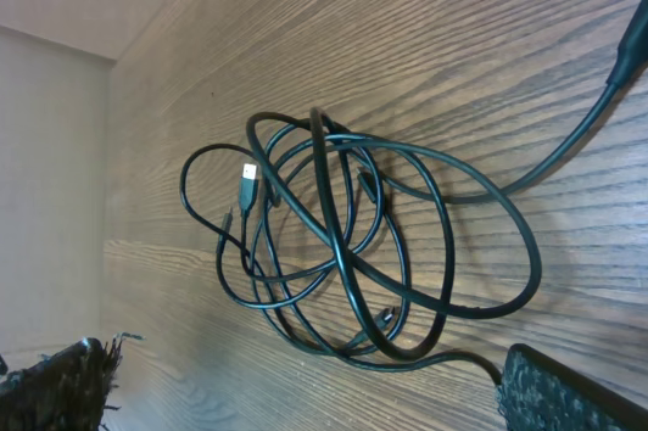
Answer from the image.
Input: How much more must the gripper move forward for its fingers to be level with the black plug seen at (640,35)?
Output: 0.10 m
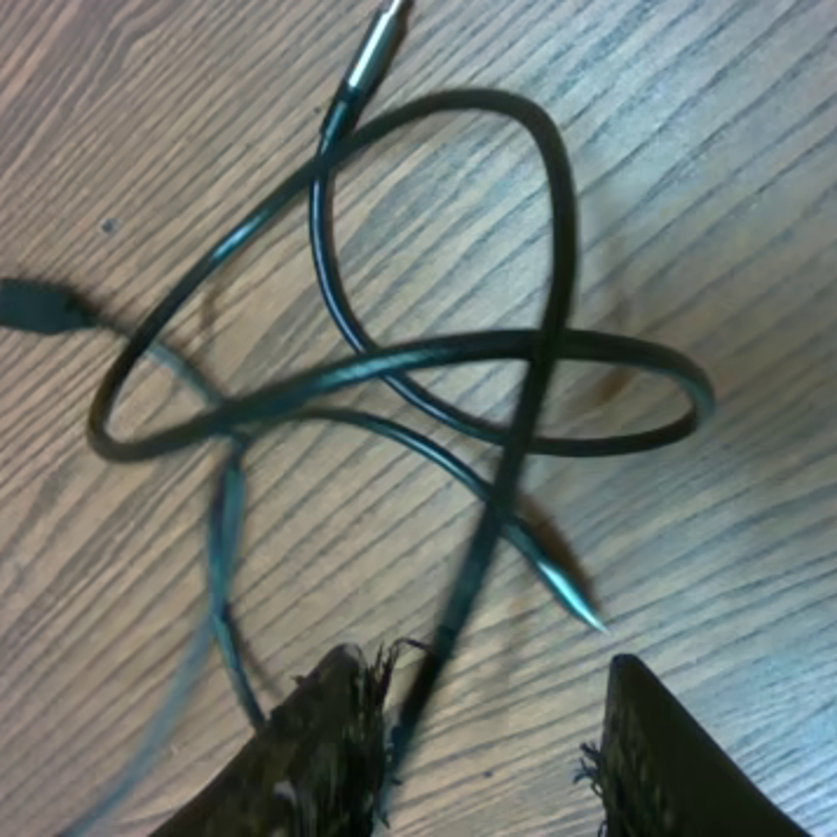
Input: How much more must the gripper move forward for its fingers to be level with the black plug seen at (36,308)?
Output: 0.17 m
